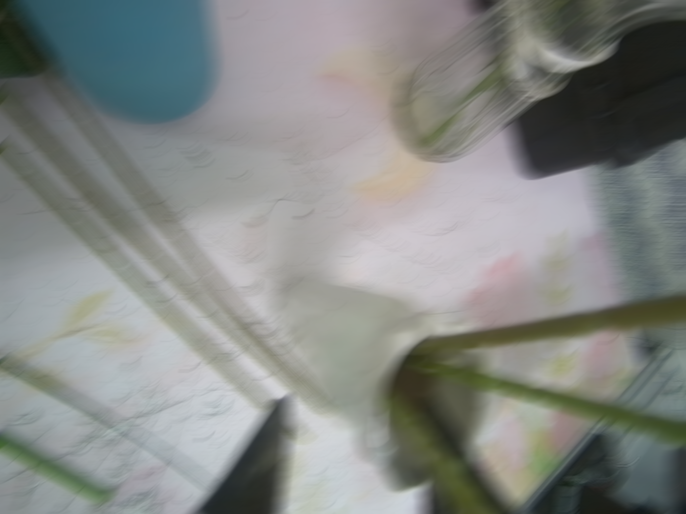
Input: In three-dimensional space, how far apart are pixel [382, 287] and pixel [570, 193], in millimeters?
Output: Close to 343 mm.
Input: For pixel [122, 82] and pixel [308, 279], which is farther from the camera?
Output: Pixel [308, 279] sits farther back.
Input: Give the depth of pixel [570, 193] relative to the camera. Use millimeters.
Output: Its depth is about 413 mm.
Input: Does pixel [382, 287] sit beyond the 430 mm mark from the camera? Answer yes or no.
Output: no
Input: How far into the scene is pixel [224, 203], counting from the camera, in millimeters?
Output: 242 mm.
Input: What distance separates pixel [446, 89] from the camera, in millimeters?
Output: About 246 mm from the camera.
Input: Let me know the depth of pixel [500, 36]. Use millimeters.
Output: Depth: 200 mm.
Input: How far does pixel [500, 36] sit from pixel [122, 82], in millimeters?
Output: 253 mm or so.
